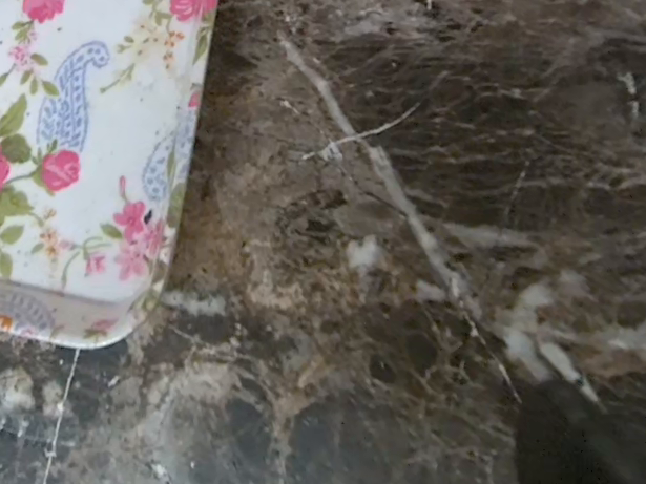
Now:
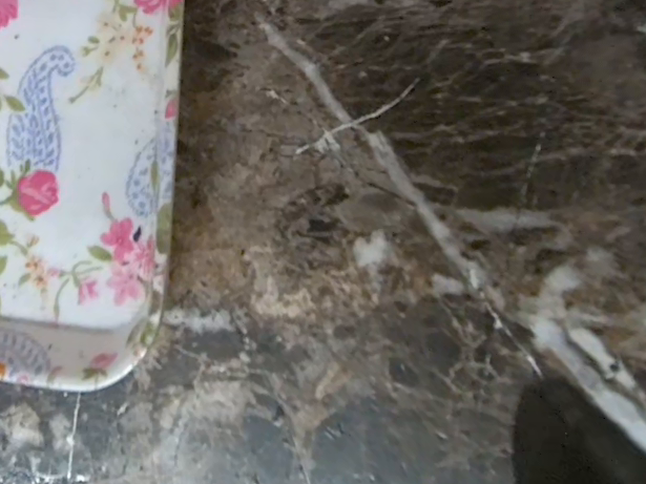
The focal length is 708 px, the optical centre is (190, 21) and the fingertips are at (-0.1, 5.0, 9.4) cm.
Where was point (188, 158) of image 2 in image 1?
[202, 154]
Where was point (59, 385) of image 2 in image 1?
[60, 341]
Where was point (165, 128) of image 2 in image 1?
[186, 120]
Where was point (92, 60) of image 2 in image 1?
[126, 57]
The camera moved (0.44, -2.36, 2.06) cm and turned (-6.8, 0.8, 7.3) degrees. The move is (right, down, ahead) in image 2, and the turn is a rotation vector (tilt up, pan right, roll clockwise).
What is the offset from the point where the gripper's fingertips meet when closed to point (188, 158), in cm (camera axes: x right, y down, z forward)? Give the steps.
Same point in image 1: (202, 154)
Lens distortion: small
Corrected for the turn = (202, 154) rotated by (6.8, -0.8, -7.3) degrees = (203, 67)
Parallax in y = 67 - 158 = -91 px
Pixels from centre = 67 - 21 = 46 px
Depth = (focal length × move down - pixels from centre × move ahead) / parallax = (708 × (-2.36) - 46 × 2.06) / (-91) = (-1670.88 - 94.76) / (-91) = -1765.64 / (-91) = 19.4 cm
Right of the camera ≈ -0.1 cm
Down from the camera ≈ 3.5 cm
From the fingertips = (right, down, depth) - fingertips = (-0.1, 3.5, 19.4) - (-0.1, 5.0, 9.4) = (0.0, -1.5, 10.0) cm
Between the fingers? no
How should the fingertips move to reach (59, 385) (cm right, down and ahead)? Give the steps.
Same point in image 1: (60, 341)
Lens distortion: small
Corrected for the turn = (60, 341) rotated by (6.8, -0.8, -7.3) degrees = (91, 259)
Parallax in y = 259 - 385 = -126 px
Pixels from centre = 259 - 21 = 238 px
Depth = (focal length × move down - pixels from centre × move ahead) / parallax = (708 × (-2.36) - 238 × 2.06) / (-126) = (-1670.88 - 490.28) / (-126) = -2161.16 / (-126) = 17.2 cm
Right of the camera ≈ -3.2 cm
Down from the camera ≈ 8.3 cm
From the fingertips = (right, down, depth) - fingertips = (-3.2, 8.3, 17.2) - (-0.1, 5.0, 9.4) = (-3.1, 3.3, 7.8) cm
Between the fingers? no
